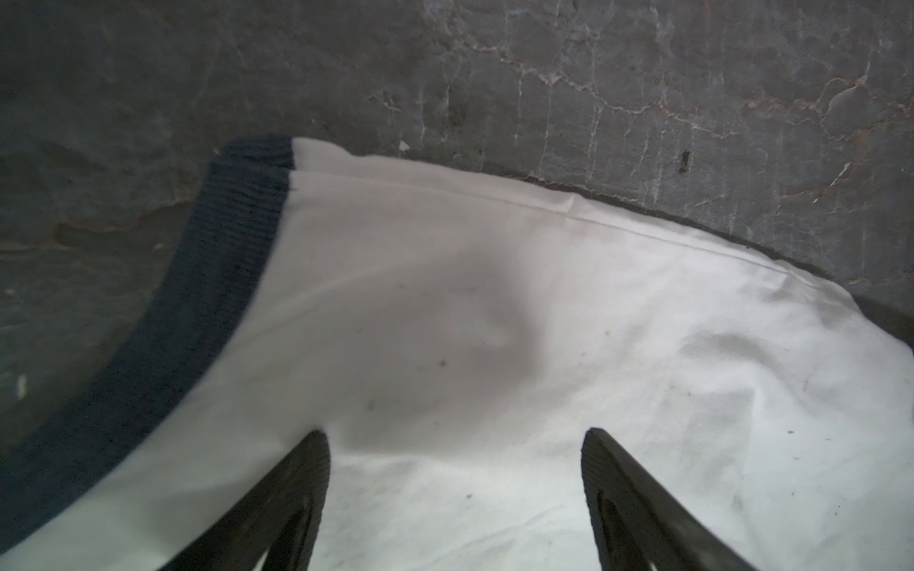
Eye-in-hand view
For alignment with the navy-trimmed strap, is a left correction of the hand required? Format: JSON -> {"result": true}
Tell me whether the jaws would still fall short of the white cloth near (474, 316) once pushed 12 millimetres along their axis. Format: JSON -> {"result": true}
In the gripper's frame, what's the up/down move from the current aim to the white cloth (millimeters)? Format: JSON Use signs: + is up. -> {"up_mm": 31}
L/R offset to the white cloth from the tips (millimeters)? Format: JSON Positive means right. -> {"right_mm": 6}
Do the fingers need to come up or go down in the wrist cam's view to aim at the navy-trimmed strap? Format: JSON -> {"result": "up"}
